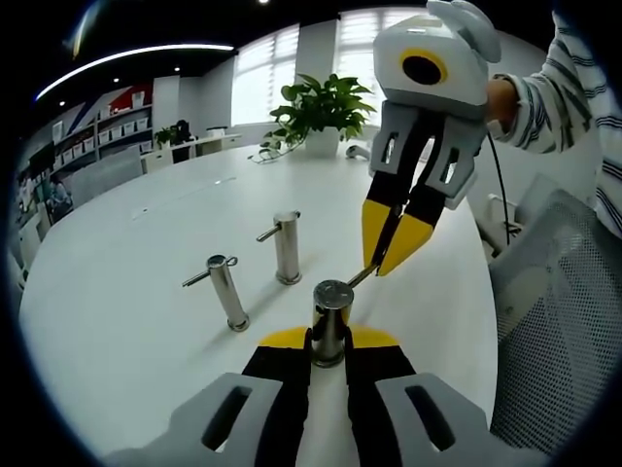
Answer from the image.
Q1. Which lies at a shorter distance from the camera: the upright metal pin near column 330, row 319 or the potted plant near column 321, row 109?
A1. the upright metal pin

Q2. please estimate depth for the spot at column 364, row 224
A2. approx. 138 millimeters

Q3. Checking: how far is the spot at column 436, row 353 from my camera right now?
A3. approx. 125 millimeters

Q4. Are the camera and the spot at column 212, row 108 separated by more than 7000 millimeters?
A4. no

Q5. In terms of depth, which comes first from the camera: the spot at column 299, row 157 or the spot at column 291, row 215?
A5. the spot at column 291, row 215

